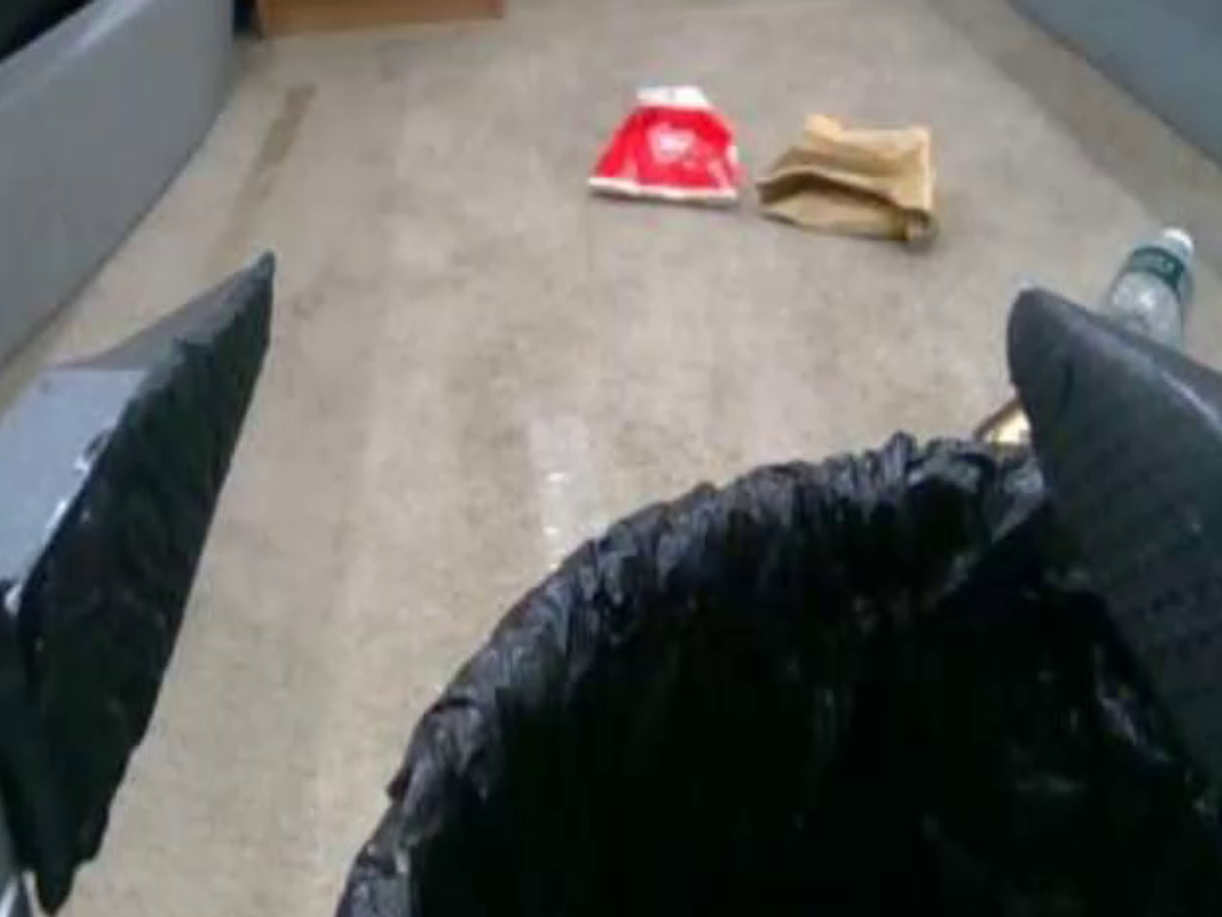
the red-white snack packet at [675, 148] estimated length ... 141 mm
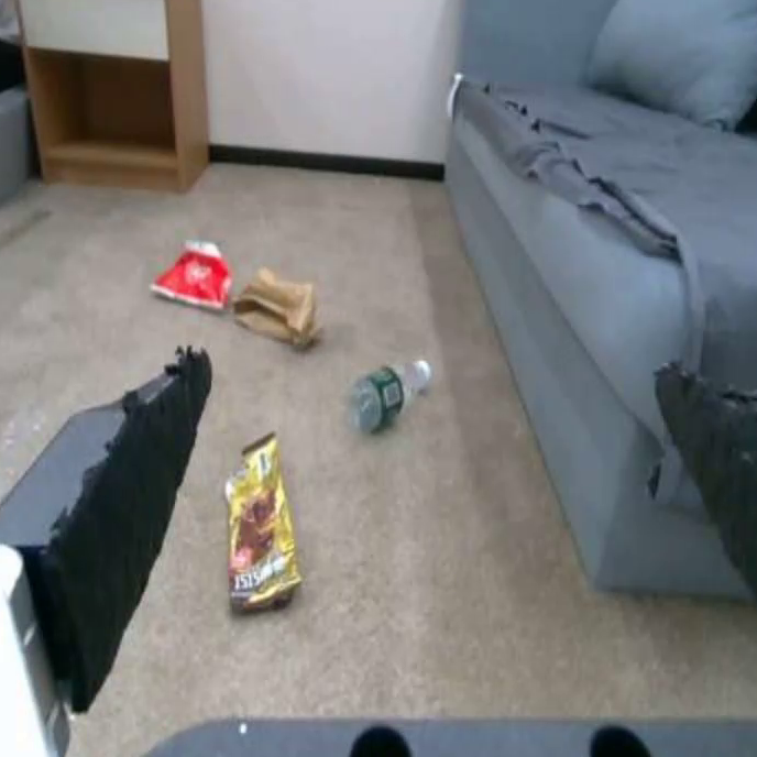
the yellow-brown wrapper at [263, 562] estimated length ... 198 mm
